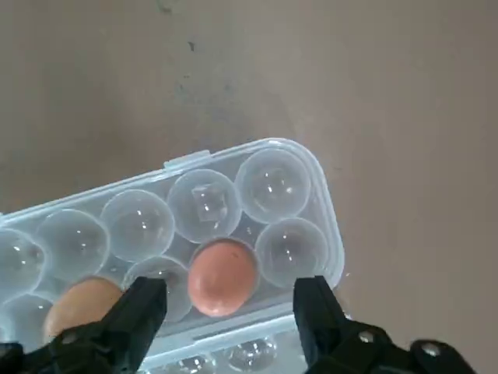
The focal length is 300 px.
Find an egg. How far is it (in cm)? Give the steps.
Position in the image: (222, 273)
Edge pixels: (194, 305), (248, 251)
Size in pixels = √((248 - 194)² + (305 - 251)²) = 76 px
Real size ≈ 4.8 cm
Distance from the camera = focal length · real size / size in pixels = 300 · 4.8 / 76 = 18.9 cm
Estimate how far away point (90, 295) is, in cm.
19.8
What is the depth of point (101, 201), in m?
0.200
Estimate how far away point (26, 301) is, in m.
0.215
